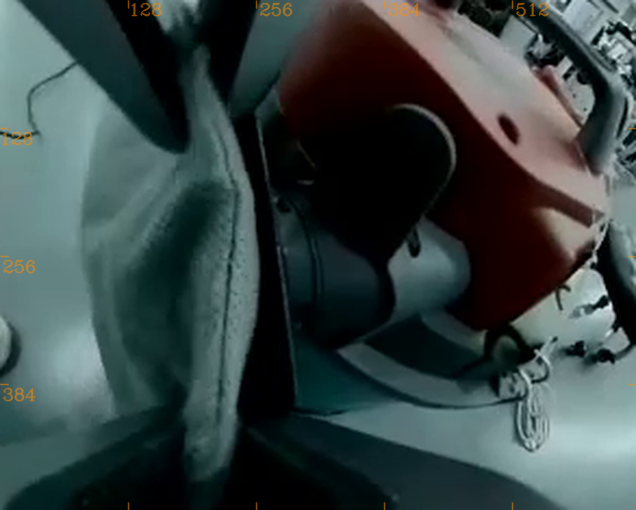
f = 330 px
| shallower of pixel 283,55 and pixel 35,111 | pixel 283,55 |
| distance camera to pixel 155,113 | 8 centimetres |
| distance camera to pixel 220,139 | 8 centimetres |
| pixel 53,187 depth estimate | 41 centimetres |
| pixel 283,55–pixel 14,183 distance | 58 centimetres |
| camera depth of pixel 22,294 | 34 centimetres |
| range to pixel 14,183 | 38 centimetres |
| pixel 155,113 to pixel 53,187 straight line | 51 centimetres |
